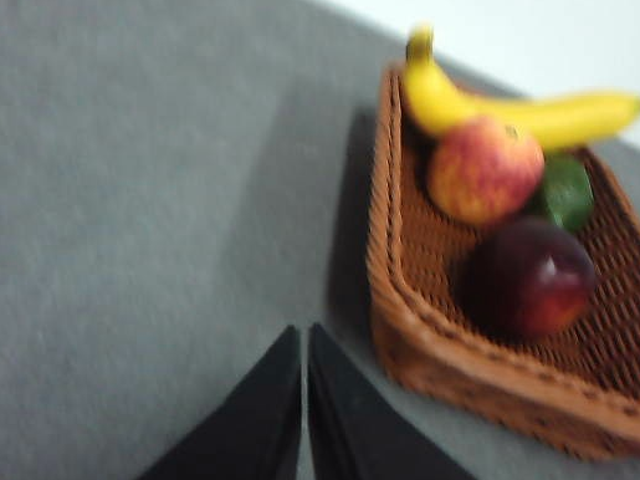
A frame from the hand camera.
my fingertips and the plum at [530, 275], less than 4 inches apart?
no

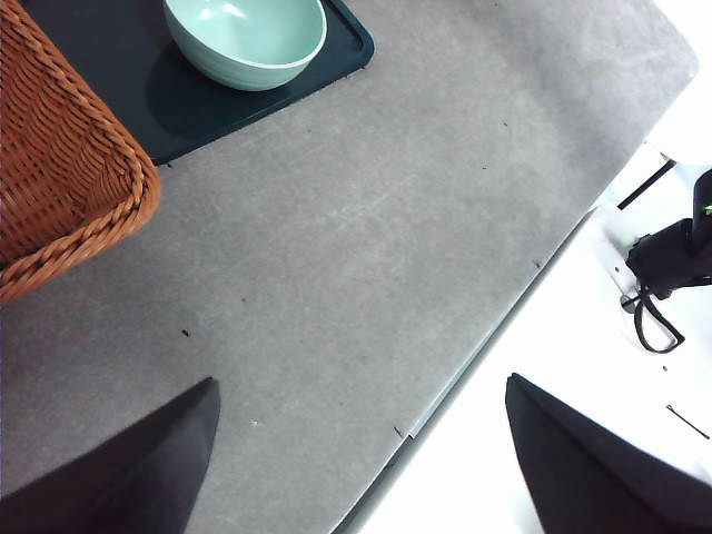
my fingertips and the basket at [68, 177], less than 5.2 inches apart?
no

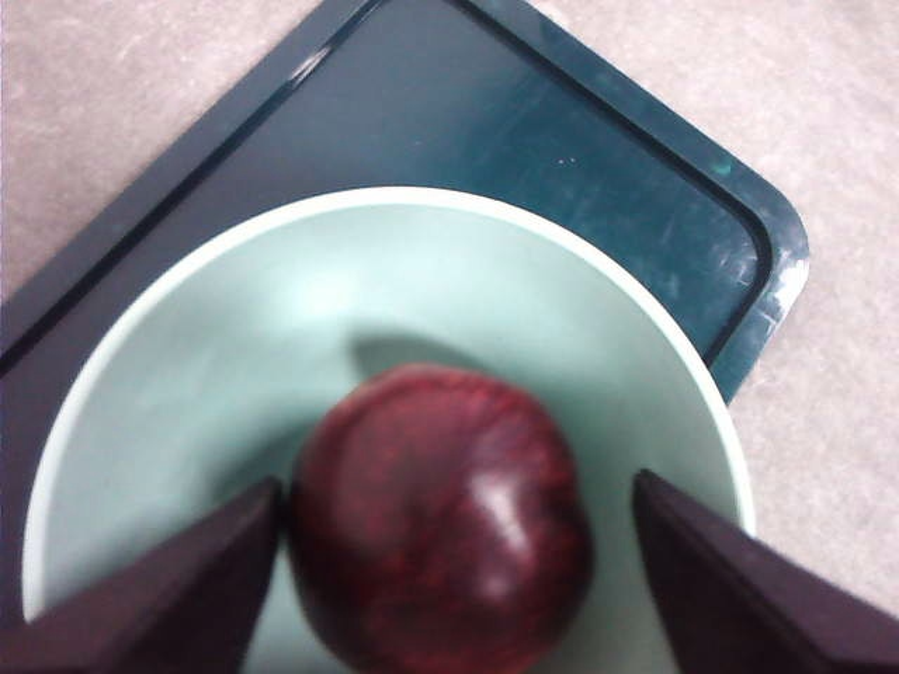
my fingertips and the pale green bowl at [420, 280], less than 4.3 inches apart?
yes

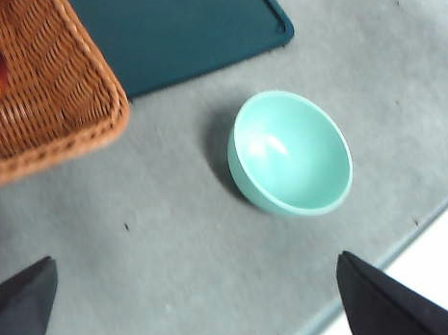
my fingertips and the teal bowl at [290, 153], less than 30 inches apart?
yes

